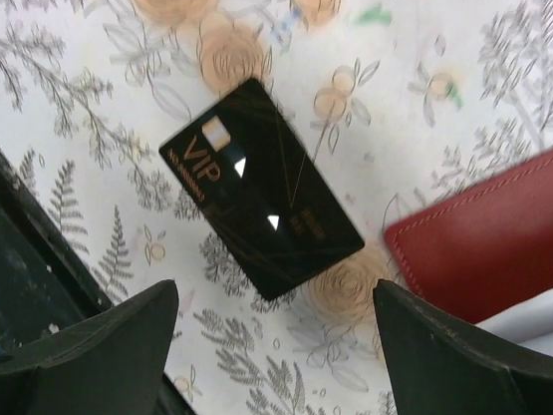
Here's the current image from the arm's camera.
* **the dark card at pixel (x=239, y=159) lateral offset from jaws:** Left: 15 mm
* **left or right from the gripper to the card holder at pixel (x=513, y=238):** Right
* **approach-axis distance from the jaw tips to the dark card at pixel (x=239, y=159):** 52 mm
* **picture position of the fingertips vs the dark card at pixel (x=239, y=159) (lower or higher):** Lower
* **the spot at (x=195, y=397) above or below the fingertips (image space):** Below
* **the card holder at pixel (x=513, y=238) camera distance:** 155 mm
